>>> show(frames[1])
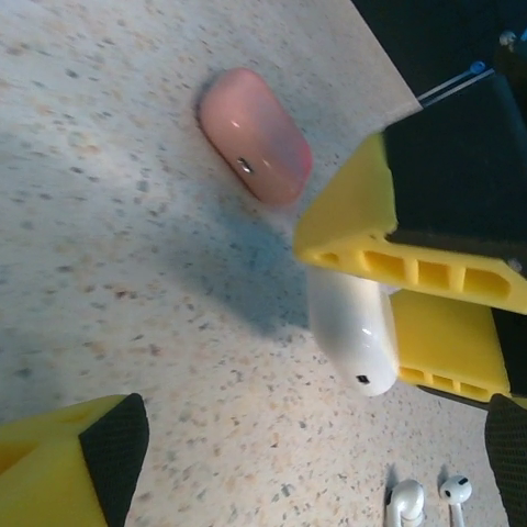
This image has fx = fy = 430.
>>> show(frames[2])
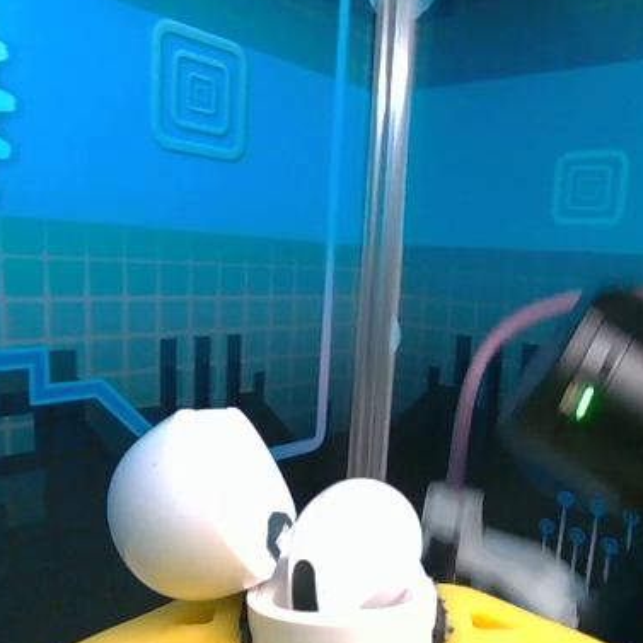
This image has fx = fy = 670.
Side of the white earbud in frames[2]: left.
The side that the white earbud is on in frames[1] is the right.
